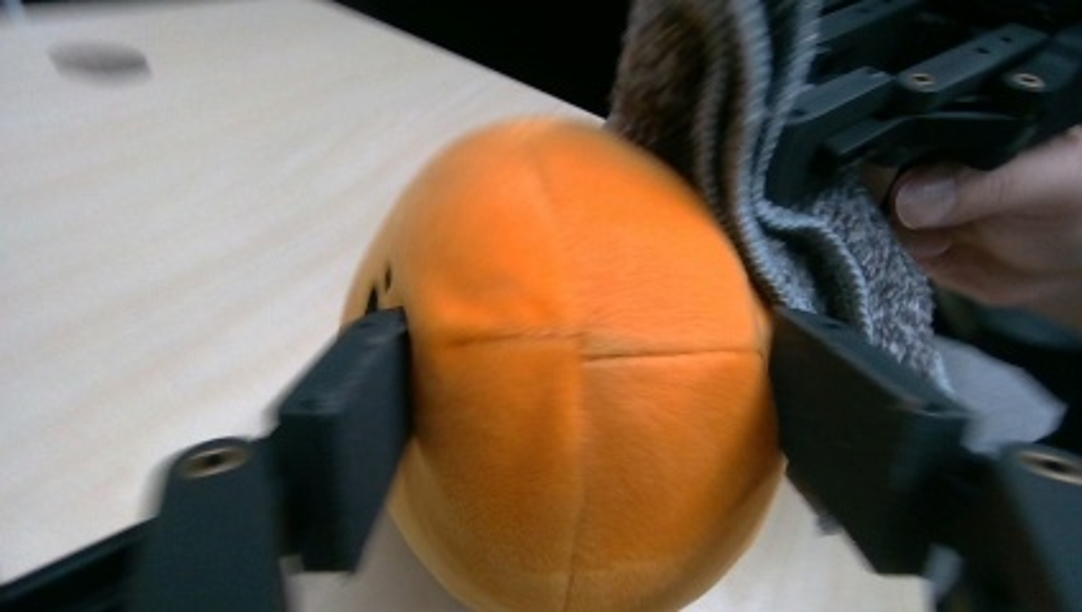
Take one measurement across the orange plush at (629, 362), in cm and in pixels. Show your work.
Physical size ≈ 5.7 cm
Endpoints: (414, 379), (765, 352)
Apparent size = √((765 − 414)² + (379 − 352)²) = 352 px
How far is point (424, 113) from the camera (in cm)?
40.5
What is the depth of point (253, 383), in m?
0.203
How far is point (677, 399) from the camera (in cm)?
8.2
